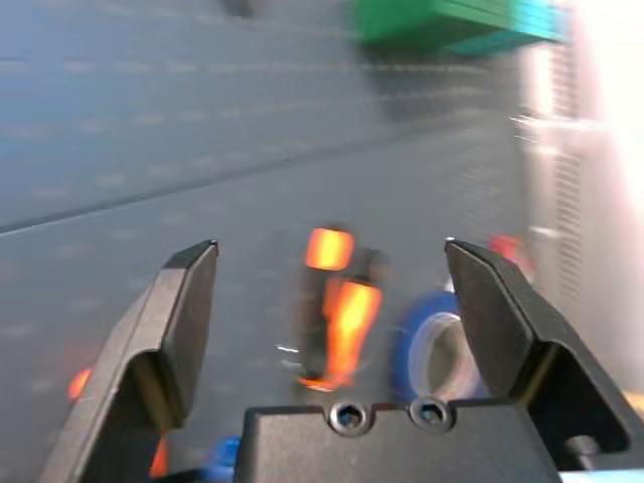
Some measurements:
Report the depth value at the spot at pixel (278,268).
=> 24.6 cm from the camera.
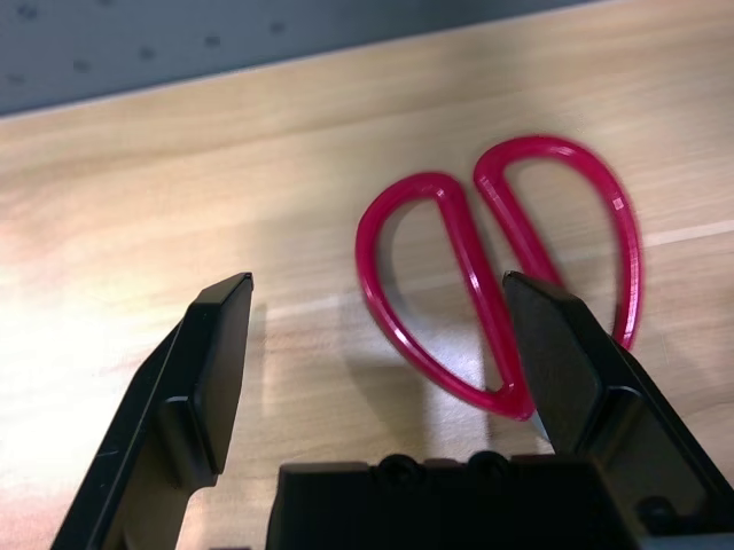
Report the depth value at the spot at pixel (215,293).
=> 10.9 cm from the camera.
